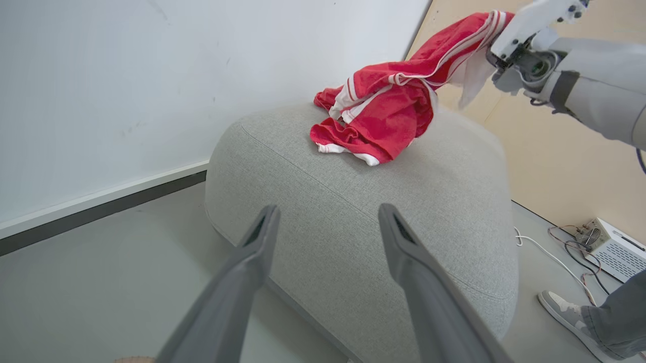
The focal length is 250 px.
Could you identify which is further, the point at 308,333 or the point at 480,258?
the point at 308,333

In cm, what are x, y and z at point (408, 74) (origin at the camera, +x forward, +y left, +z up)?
(36.2, -12.7, 17.4)

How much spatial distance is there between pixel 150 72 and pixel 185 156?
23.3cm

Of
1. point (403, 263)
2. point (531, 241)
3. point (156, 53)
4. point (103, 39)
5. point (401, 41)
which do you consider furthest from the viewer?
point (401, 41)

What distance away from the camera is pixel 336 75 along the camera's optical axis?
1.028 metres

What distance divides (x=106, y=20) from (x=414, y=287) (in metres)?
0.570

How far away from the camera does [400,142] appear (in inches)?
15.51

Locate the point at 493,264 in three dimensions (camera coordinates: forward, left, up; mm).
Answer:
(334, -236, -100)

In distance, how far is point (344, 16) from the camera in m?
0.847

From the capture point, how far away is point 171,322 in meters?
0.441

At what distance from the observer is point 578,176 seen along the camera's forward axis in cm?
120.3

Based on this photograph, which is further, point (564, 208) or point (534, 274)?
point (564, 208)

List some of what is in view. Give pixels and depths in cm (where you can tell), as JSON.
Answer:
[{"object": "red clothing", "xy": [388, 110], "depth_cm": 37.5}, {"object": "white box", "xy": [613, 250]}, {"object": "grey seat", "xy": [353, 211], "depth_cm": 35.0}]

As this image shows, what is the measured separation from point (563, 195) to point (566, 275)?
1.535 feet

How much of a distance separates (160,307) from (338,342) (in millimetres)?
339

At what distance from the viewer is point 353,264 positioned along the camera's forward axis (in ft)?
1.135

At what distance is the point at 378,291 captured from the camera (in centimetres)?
33.7

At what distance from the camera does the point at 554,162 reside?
1.229m
